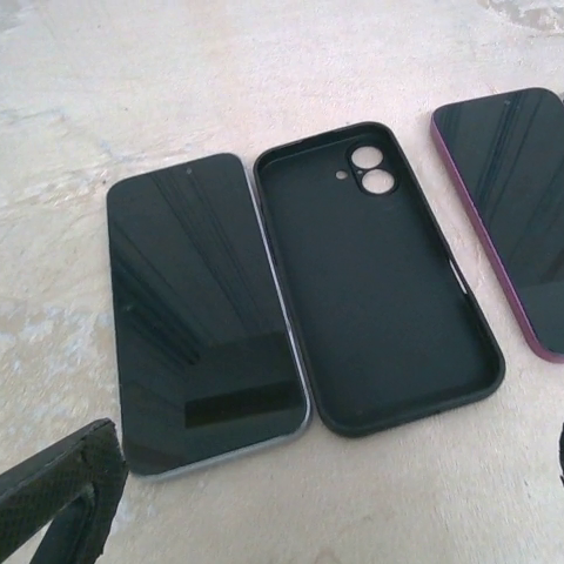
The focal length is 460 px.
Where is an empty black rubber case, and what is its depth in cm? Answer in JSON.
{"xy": [373, 276], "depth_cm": 20.0}
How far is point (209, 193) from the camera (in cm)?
22.3
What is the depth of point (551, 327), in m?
0.183
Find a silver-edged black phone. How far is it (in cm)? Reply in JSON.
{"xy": [202, 310], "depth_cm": 19.2}
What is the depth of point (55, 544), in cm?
8.0
